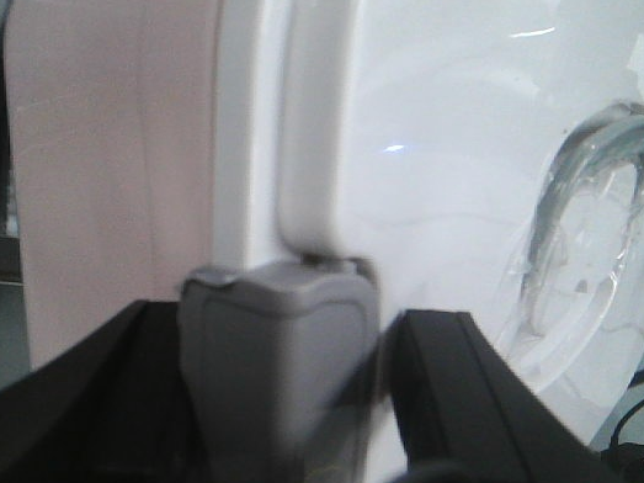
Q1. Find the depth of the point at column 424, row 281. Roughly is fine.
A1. About 12 centimetres

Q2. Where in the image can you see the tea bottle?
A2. Tea bottle not visible

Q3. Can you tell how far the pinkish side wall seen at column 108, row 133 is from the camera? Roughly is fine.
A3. About 12 centimetres

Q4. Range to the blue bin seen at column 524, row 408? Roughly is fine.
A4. Not in frame

